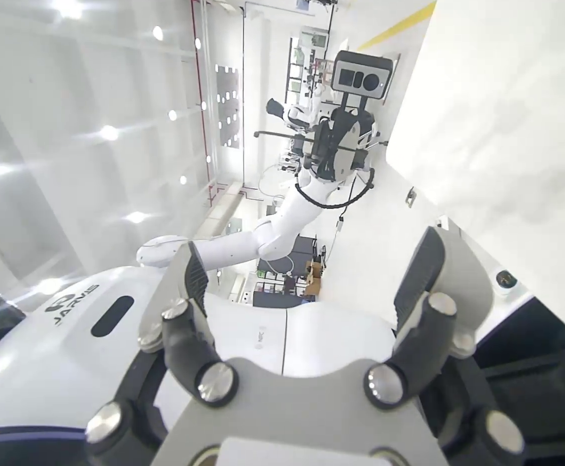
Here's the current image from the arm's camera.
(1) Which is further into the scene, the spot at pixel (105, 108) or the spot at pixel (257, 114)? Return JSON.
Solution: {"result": "spot at pixel (257, 114)"}
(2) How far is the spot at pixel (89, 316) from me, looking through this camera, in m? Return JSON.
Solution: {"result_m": 0.35}
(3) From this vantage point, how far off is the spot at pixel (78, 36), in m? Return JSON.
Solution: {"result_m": 4.02}
